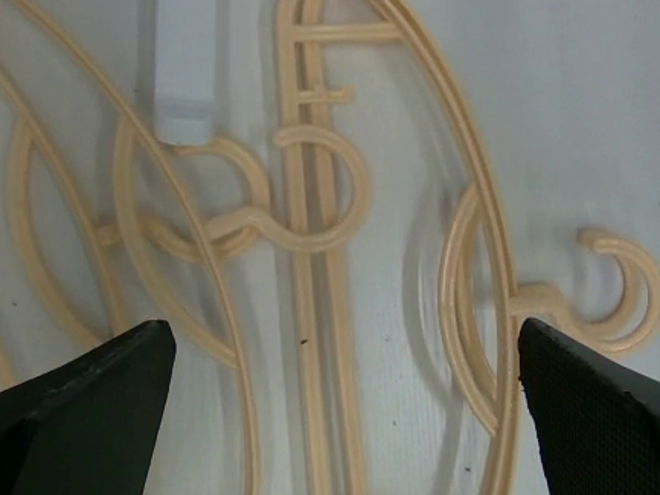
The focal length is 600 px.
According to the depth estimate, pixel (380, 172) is 32.9 centimeters from the camera.
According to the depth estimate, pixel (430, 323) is 33.3 centimeters from the camera.
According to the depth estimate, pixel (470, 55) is 34.5 centimeters from the camera.
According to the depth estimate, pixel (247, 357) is 30.1 centimeters from the camera.
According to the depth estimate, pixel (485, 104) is 34.6 centimeters from the camera.
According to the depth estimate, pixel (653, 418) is 8.4 centimeters from the camera.
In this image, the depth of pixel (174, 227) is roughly 29.9 centimeters.
